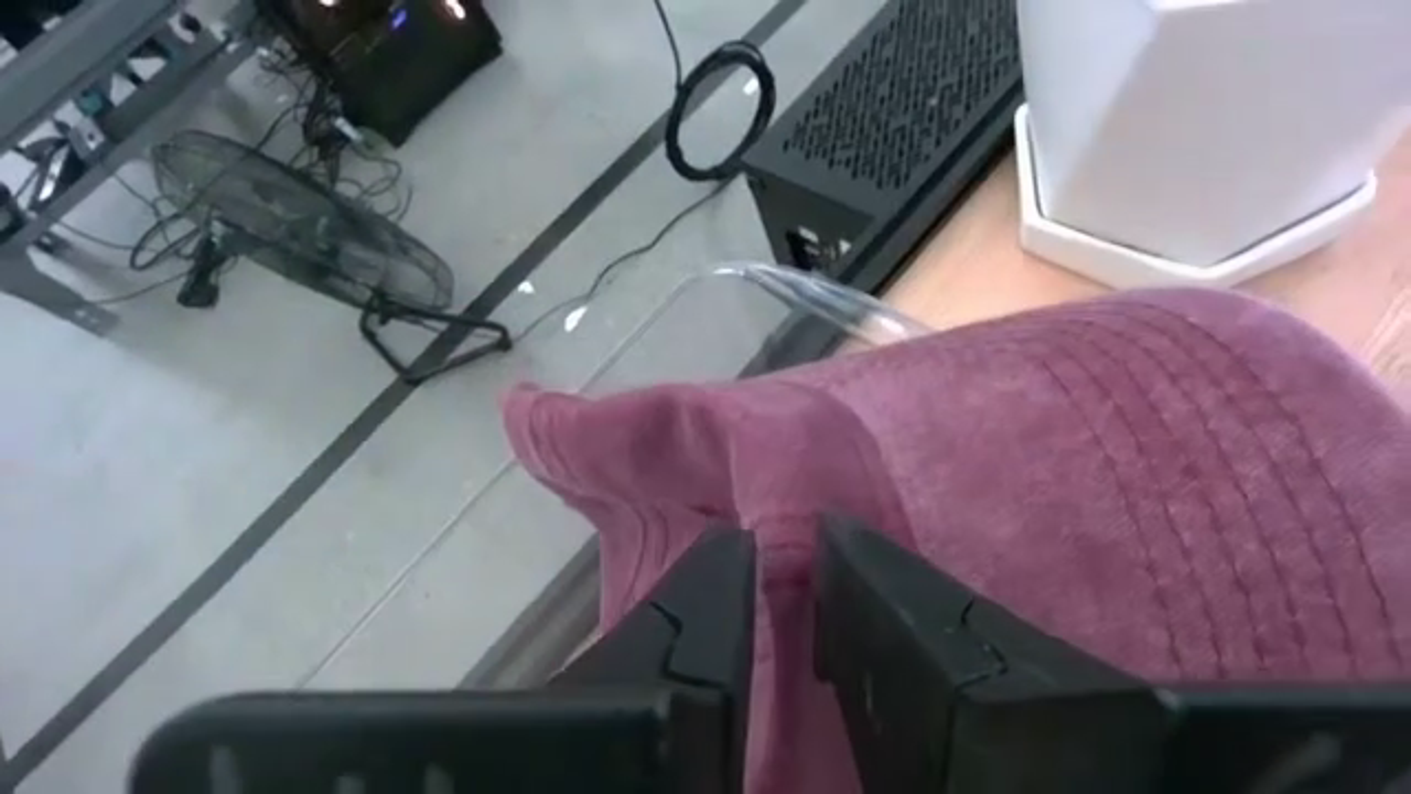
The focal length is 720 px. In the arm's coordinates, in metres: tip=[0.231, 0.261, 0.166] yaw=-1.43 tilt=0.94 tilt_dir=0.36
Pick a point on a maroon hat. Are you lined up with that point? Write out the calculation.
Maroon hat: at (1129, 453)
Where the gripper would land if lowered straight down: (777, 528)
Gap right in the image ≈ 0.056 m
Gap up in the image ≈ 0.013 m
Image right, in the arm's axes = (cos(yaw), sin(yaw)) = (cos(-1.43), sin(-1.43)) = (0.140, -0.990)
Image up, in the arm's axes = (-sin(yaw), cos(yaw)) = (0.990, 0.140)
Move = gap right × image right + gap up × image up = 0.056 × (0.140, -0.990) + 0.013 × (0.990, 0.140) = (0.021, -0.054) m
Goal = tip + move = (0.231, 0.261) + (0.021, -0.054) = (0.252, 0.207) m
Distance to move = √(0.021² + (-0.054)²) = 0.058 m
Lined up (within 0.02 m)? 0.058 ≥ 0.02, so no
